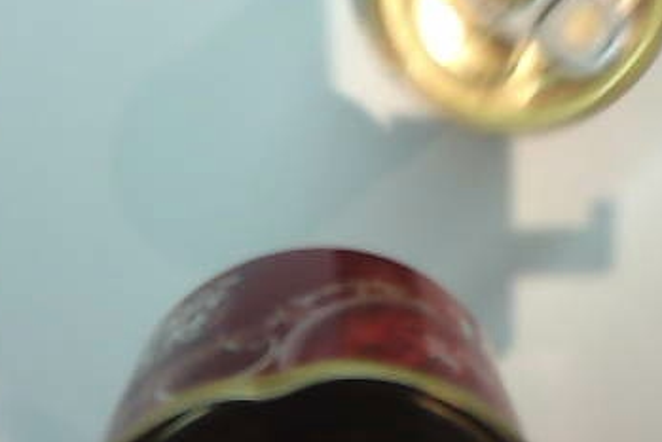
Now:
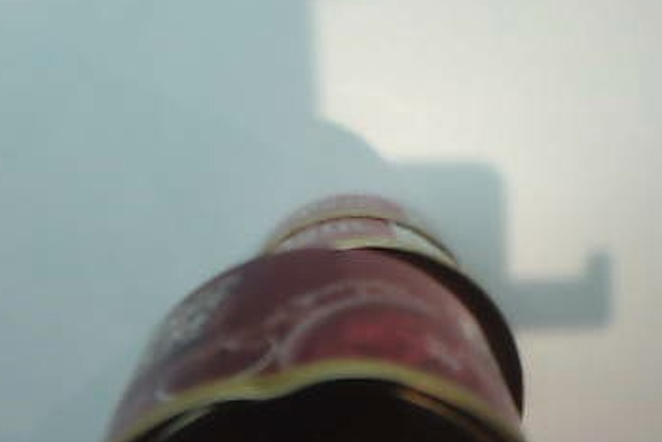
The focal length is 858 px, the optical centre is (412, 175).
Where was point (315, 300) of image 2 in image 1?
on the gripper
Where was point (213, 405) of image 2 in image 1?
on the gripper
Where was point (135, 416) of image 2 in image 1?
on the gripper
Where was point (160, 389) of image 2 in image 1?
on the gripper
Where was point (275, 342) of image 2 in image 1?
on the gripper
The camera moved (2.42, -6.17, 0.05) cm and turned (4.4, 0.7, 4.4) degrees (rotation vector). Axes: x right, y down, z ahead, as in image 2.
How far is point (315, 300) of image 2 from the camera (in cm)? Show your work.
Same point in image 1: it moves with the camera, so can't triangulate
Depth ≈ 10.1 cm
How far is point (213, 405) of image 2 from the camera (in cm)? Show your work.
Same point in image 1: it moves with the camera, so can't triangulate
Depth ≈ 8.1 cm
